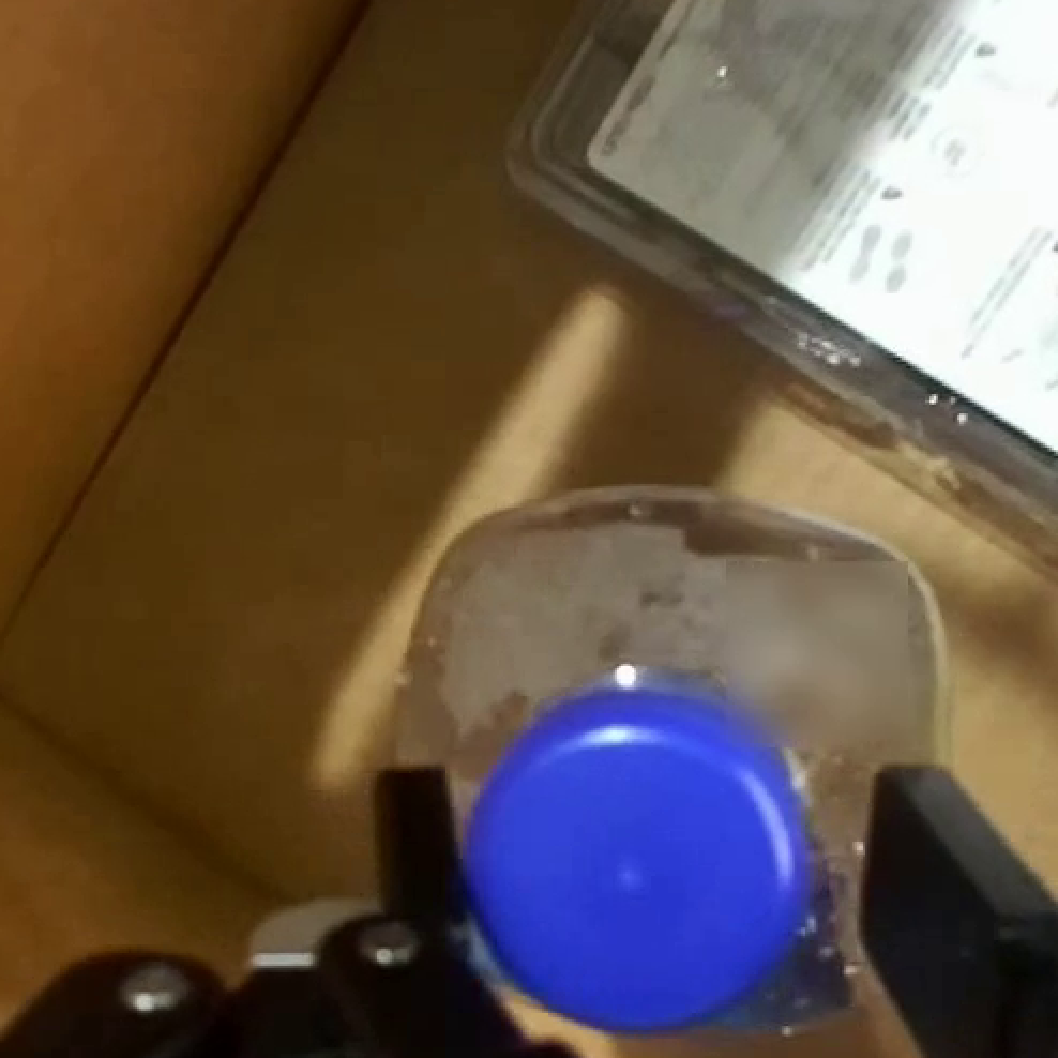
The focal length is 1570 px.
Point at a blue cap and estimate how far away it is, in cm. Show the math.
Pixel: (639, 857)
Opposite edges: (470, 888), (803, 828)
Apparent size = √((803 − 470)² + (888 − 828)²) = 338 px
Actual size ≈ 3.1 cm
Distance from the camera = focal length × actual size / apparent size = 1570 × 3.1 / 338 = 14.4 cm
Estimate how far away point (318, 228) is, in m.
0.31
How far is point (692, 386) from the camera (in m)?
0.29
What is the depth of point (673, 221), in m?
0.28
